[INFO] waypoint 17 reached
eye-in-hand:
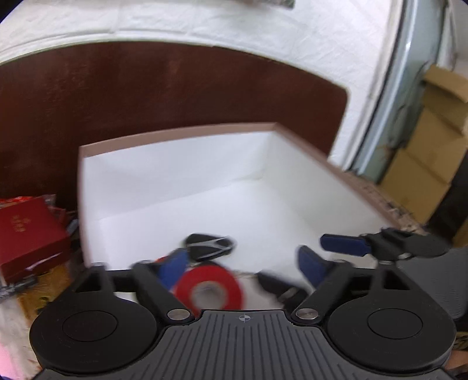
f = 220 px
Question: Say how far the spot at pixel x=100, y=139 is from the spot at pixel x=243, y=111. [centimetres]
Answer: approx 21 centimeters

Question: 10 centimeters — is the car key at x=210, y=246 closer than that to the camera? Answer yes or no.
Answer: no

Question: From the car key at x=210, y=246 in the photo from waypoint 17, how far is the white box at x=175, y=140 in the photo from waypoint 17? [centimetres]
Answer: Approximately 14 centimeters.

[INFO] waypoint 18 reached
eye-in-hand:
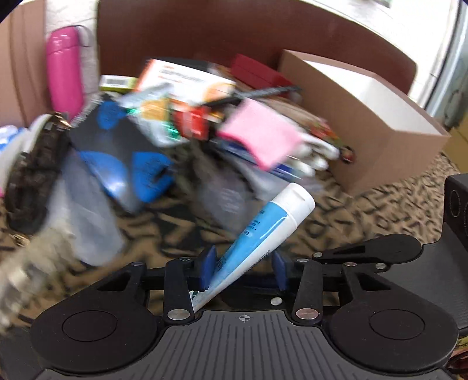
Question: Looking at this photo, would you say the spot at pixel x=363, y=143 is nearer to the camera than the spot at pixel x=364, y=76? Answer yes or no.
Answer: yes

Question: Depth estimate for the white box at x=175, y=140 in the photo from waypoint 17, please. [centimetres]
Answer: The white box at x=175, y=140 in the photo from waypoint 17 sits about 27 centimeters away.

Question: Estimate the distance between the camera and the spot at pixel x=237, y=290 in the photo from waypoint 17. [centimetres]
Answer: Roughly 22 centimeters.

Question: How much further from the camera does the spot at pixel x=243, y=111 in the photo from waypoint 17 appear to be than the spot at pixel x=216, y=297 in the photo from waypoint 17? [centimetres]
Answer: About 11 centimeters further away.

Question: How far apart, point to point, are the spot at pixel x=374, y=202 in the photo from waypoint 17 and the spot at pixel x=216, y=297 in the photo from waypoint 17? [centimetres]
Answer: roughly 23 centimeters

